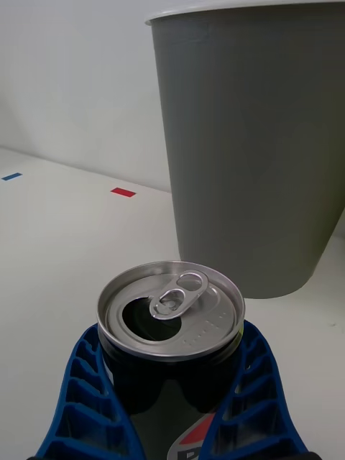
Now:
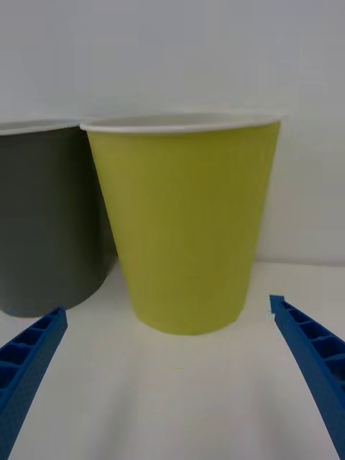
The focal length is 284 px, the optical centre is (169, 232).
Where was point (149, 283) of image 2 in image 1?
out of view
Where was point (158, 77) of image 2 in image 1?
out of view
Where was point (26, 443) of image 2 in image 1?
out of view
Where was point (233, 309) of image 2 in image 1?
out of view
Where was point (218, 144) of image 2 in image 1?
out of view
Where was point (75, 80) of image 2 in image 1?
out of view
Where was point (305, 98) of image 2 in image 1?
out of view
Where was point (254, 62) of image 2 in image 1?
out of view
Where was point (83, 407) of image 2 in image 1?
out of view
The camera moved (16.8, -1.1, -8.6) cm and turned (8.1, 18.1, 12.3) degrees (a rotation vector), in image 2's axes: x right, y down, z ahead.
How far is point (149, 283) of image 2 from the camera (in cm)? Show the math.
In image 1: out of view, so can't triangulate
Estimated depth ≈ 30.0 cm
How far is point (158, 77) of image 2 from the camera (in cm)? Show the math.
In image 1: out of view, so can't triangulate
Estimated depth ≈ 37.5 cm
